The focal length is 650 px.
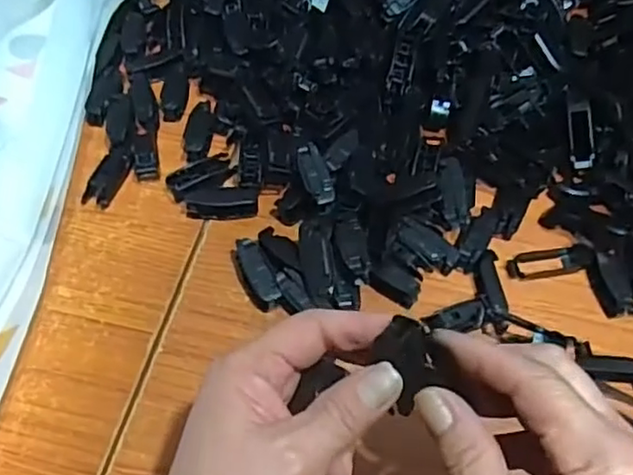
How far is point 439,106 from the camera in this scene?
479mm

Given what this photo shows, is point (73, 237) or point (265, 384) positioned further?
point (73, 237)

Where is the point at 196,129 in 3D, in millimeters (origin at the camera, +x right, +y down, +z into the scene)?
(-88, -79, 474)

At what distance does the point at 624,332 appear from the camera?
41.7 centimetres

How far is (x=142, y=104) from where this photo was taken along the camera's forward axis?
48.6 cm

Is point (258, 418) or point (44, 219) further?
point (44, 219)

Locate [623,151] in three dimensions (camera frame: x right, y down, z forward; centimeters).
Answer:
(22.0, -6.2, 46.7)

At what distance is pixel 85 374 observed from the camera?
0.39m

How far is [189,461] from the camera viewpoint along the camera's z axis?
25.4cm

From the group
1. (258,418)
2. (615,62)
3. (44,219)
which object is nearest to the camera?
(258,418)

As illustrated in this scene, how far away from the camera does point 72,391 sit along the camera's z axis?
38.0 centimetres

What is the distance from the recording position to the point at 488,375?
10.21 inches

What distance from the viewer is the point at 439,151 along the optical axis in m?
0.44

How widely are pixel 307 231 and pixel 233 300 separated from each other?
0.07 m

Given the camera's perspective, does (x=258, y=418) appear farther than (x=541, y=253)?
No

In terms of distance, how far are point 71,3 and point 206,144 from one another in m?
0.17

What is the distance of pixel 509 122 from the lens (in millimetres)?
474

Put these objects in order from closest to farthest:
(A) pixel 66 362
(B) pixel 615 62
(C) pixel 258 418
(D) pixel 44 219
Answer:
(C) pixel 258 418 → (A) pixel 66 362 → (D) pixel 44 219 → (B) pixel 615 62

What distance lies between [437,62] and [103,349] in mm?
304

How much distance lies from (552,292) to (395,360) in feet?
0.67

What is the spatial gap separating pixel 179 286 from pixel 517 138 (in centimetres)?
25.6

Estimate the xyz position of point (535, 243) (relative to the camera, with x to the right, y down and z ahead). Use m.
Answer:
(0.151, 0.004, 0.448)

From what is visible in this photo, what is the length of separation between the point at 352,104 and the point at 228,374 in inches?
10.31
